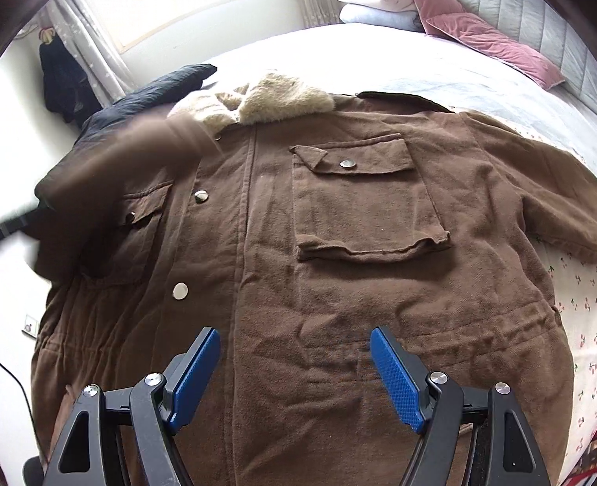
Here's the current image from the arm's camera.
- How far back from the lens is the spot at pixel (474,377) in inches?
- ~4.5 inches
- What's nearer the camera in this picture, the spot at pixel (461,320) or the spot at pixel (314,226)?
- the spot at pixel (461,320)
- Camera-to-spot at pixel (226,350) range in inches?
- ~6.2 inches
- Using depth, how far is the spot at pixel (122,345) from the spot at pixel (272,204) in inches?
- ~7.8 inches
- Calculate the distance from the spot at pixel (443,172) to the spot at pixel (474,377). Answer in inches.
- ~7.4 inches
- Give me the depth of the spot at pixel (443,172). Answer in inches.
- ~8.1 inches
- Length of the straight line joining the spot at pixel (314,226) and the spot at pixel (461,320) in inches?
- ~5.5 inches
